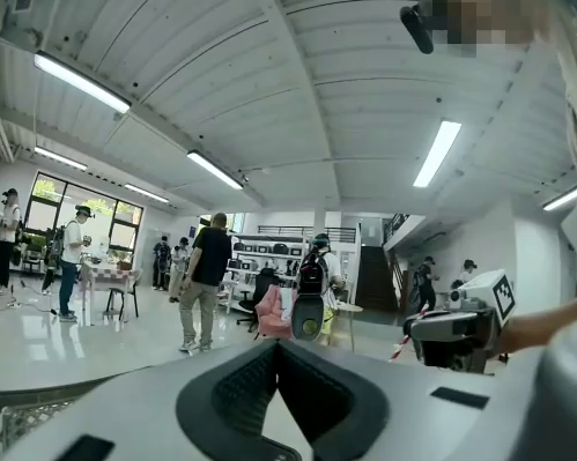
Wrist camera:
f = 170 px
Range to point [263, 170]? 2827 mm, roughly.
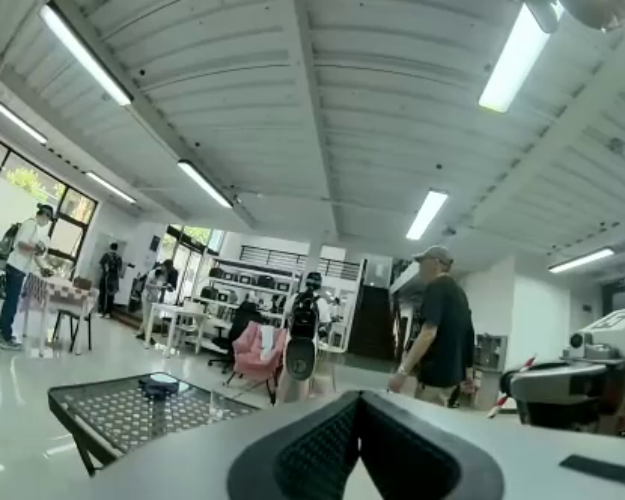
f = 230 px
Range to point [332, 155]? 2578 mm, roughly.
